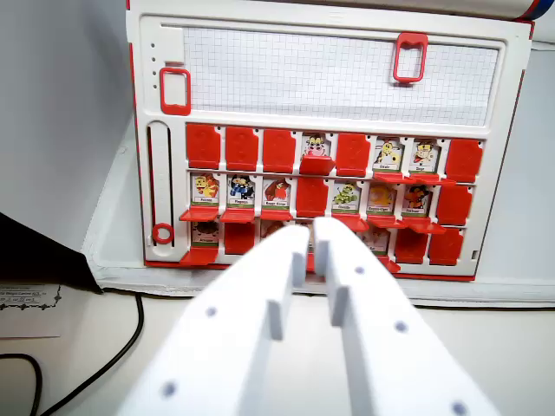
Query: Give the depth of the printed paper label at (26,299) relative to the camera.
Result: 277 mm or so.
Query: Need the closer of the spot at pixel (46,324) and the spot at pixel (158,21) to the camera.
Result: That would be the spot at pixel (158,21).
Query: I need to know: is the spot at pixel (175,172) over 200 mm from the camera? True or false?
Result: True.
